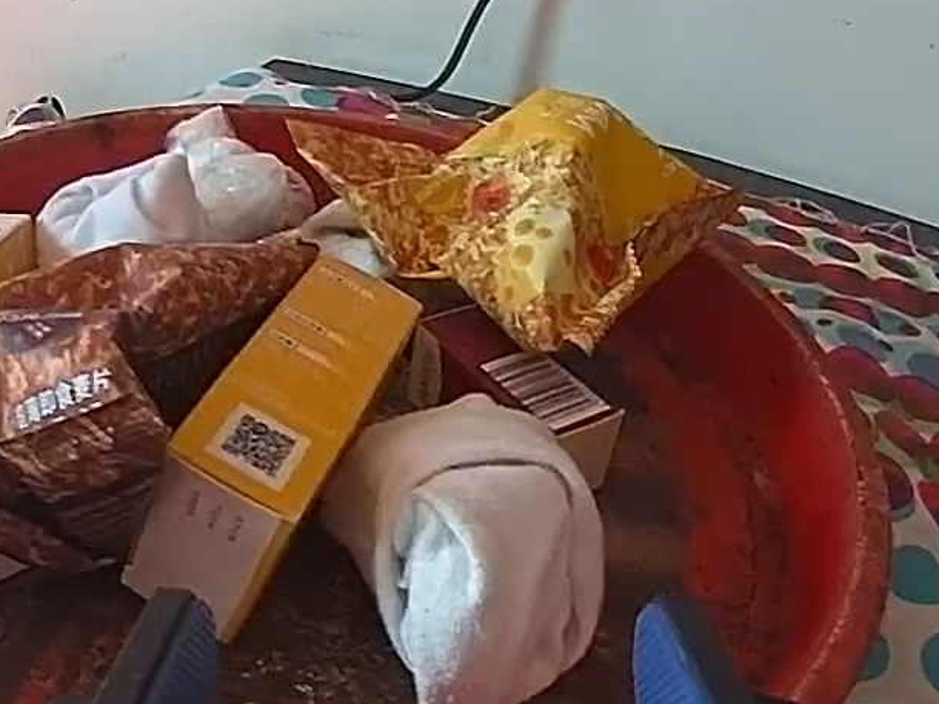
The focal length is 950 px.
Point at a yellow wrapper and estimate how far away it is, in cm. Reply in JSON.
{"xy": [531, 216], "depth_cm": 26.0}
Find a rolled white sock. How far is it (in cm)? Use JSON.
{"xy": [470, 539], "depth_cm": 17.0}
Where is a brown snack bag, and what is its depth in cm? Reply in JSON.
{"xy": [36, 416], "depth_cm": 16.2}
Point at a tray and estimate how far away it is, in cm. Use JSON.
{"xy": [824, 462], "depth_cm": 25.3}
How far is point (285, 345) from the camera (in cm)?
21.4
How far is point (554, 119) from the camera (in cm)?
28.5
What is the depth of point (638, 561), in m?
0.250
